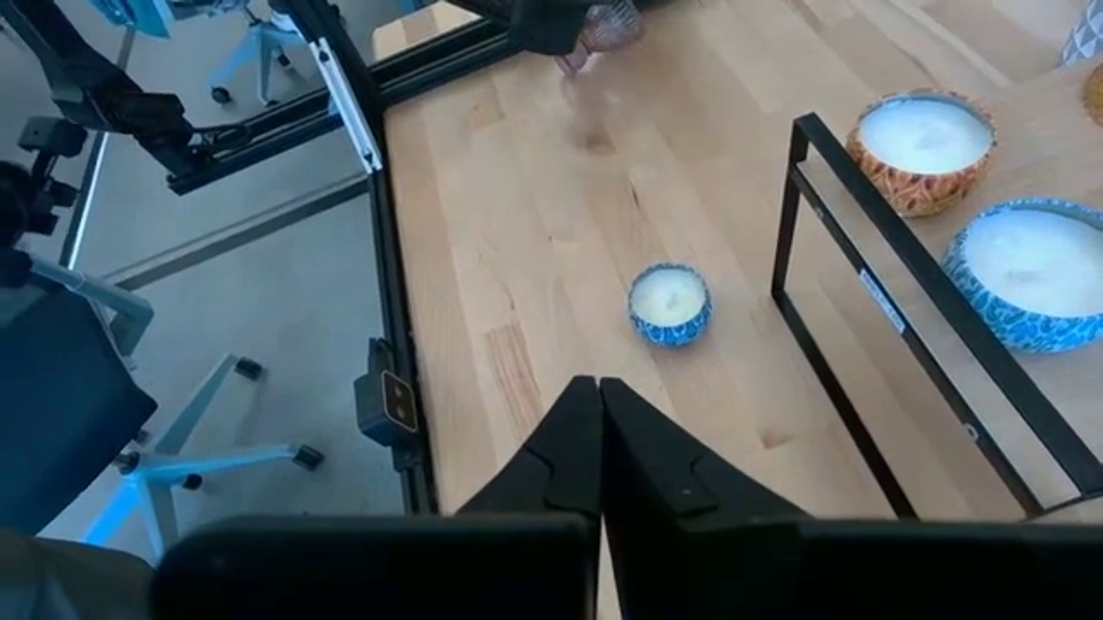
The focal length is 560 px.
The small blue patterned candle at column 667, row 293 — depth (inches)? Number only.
17.0
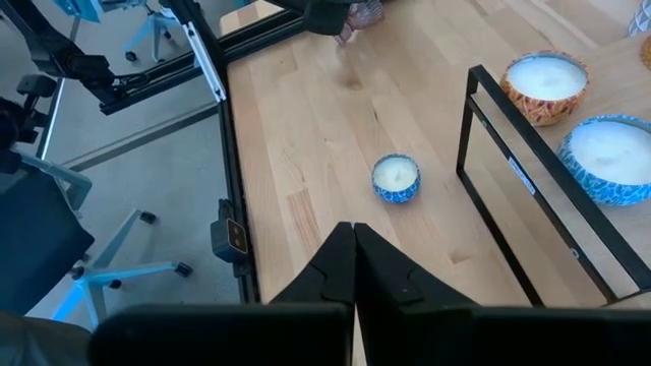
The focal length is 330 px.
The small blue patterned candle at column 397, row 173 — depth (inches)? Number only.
16.9
